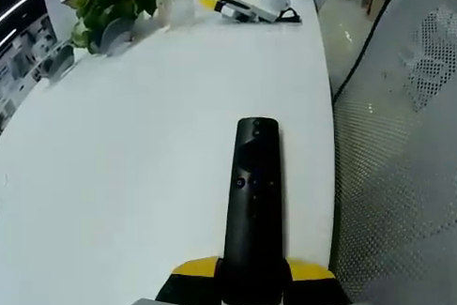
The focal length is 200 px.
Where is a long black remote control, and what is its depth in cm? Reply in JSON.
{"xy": [251, 266], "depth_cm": 9.8}
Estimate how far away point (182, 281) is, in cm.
7.4
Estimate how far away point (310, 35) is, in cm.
33.5
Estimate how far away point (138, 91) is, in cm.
23.5
